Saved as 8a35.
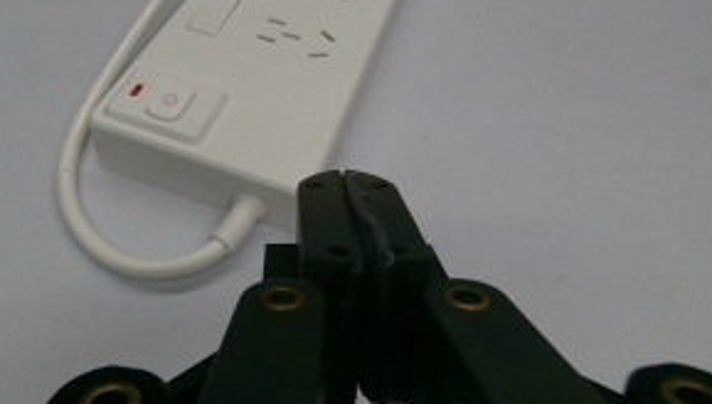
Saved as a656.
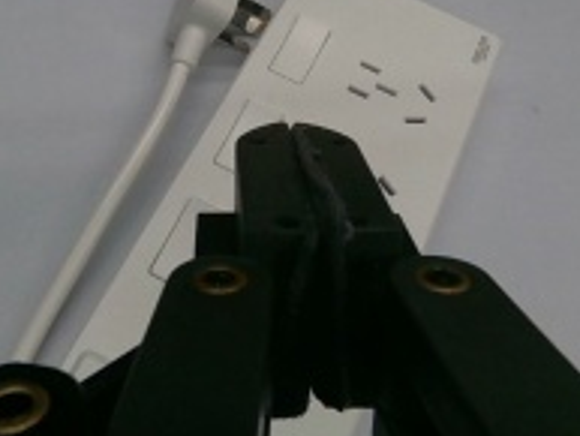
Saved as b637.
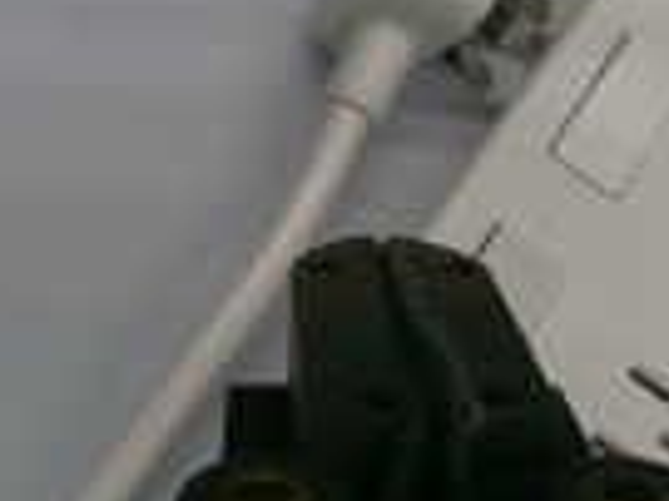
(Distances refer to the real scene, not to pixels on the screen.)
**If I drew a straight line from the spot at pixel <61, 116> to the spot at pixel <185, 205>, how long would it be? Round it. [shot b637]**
About 3 centimeters apart.

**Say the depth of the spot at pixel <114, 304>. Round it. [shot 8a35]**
I'd estimate 17 centimeters.

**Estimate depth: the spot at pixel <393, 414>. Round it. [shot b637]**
It's roughly 8 centimeters from the lens.

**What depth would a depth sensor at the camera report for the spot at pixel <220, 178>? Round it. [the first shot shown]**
Close to 19 centimeters.

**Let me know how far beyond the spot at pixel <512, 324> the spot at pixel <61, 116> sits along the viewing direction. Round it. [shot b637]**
My estimate is 9 centimeters.

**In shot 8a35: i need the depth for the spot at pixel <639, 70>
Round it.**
It's roughly 29 centimeters from the lens.

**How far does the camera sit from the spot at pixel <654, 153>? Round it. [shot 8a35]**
It's roughly 26 centimeters from the lens.

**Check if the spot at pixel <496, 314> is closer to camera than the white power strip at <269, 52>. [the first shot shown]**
yep

